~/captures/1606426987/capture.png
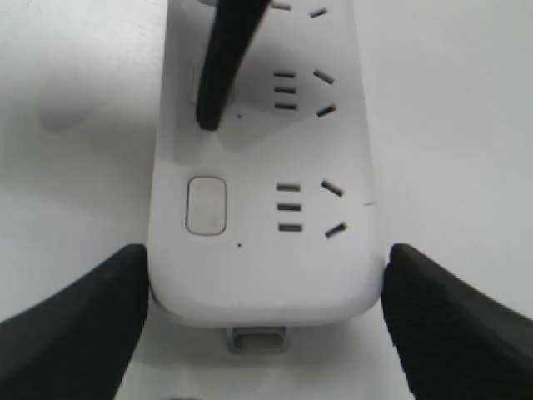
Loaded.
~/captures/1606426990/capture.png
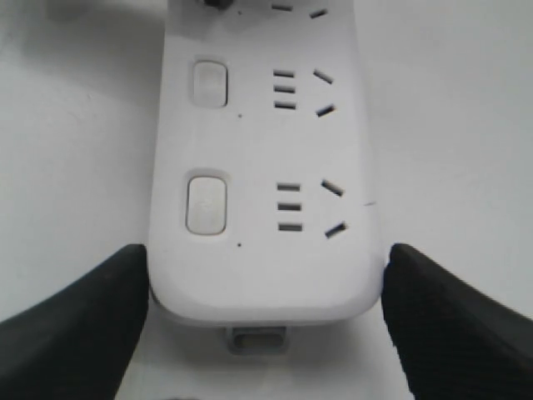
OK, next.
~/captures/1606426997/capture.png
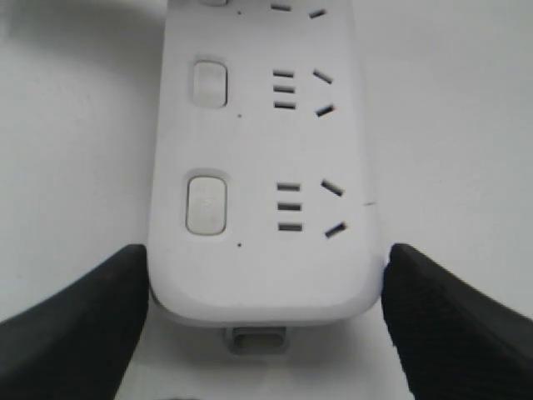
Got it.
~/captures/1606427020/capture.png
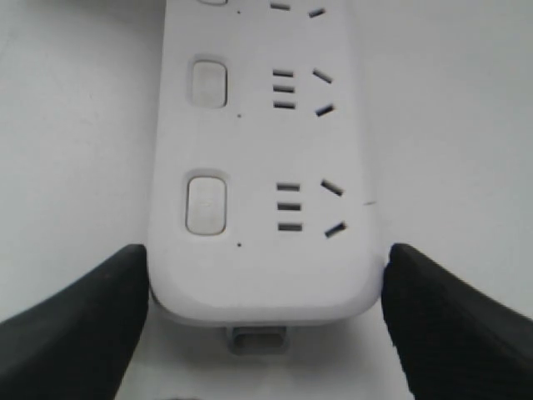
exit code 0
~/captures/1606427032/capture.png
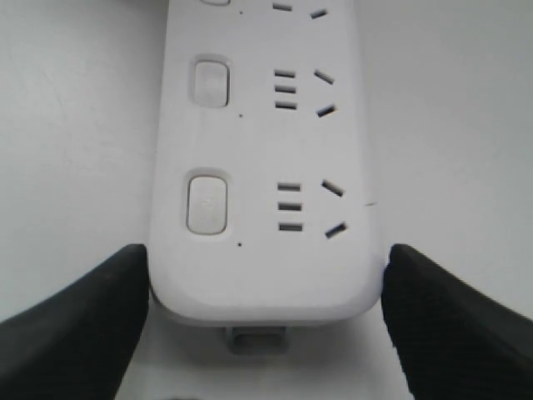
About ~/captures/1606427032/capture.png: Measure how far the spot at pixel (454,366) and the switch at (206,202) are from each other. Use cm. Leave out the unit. 6.6
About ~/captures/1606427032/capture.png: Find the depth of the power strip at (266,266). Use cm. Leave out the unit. 10.3
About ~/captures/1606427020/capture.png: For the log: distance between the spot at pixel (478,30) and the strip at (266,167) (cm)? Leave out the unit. 15.8
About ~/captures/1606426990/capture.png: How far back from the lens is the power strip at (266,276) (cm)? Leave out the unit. 10.4
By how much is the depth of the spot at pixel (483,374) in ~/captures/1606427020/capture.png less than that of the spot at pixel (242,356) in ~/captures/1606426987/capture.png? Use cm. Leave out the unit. 5.9
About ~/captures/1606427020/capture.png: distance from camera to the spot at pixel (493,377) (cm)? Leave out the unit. 6.9
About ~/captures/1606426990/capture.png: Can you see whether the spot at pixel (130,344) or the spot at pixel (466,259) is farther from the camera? spot at pixel (466,259)
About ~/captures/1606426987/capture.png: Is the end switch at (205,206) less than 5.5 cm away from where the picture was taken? no
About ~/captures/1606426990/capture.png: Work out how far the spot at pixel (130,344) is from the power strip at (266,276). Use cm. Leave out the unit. 3.9
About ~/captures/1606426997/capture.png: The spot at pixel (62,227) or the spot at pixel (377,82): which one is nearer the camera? spot at pixel (62,227)
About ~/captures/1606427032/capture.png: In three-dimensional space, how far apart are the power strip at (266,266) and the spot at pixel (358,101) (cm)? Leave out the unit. 5.8
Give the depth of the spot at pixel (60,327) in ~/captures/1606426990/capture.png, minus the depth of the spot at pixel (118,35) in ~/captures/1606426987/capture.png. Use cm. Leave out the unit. -9.3
